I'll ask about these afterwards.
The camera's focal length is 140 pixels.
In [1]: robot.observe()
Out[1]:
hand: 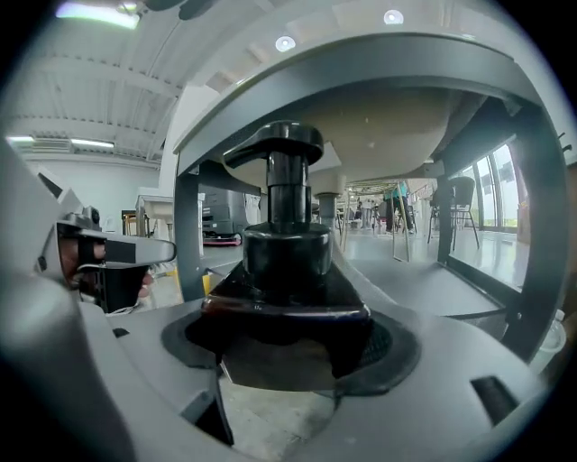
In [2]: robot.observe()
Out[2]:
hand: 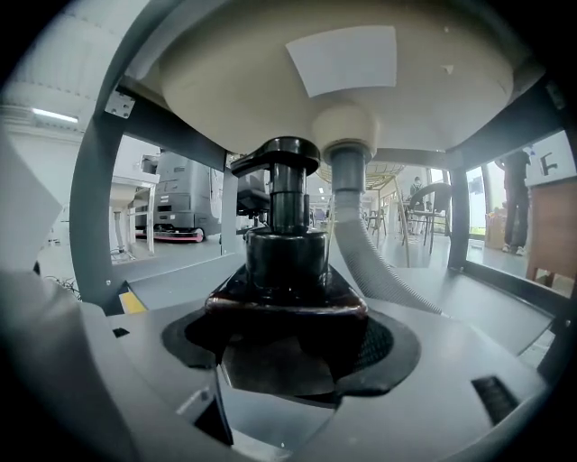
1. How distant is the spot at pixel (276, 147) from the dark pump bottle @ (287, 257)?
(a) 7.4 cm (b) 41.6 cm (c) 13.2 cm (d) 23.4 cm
(a)
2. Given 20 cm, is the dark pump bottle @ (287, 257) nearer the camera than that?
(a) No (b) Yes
(b)
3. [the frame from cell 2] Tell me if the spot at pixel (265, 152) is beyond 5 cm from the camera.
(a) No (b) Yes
(b)
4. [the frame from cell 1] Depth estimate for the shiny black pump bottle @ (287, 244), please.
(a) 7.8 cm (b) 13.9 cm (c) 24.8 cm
(a)
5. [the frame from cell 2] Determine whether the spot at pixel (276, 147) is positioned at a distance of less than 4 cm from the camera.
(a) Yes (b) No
(b)
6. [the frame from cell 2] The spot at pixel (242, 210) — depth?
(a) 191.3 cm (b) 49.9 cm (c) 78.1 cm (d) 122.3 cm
(d)
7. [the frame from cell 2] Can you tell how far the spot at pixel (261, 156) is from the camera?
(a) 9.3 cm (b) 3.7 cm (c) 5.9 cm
(a)
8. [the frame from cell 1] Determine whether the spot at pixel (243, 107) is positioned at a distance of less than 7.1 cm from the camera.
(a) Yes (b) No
(b)
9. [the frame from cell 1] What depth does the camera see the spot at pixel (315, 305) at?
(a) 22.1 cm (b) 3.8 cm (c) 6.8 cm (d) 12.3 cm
(c)
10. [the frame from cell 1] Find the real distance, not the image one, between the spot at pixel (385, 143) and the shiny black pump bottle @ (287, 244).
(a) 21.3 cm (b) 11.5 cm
(a)
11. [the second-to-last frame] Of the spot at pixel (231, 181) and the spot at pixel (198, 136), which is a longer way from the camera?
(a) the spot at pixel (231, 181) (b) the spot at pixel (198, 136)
(a)
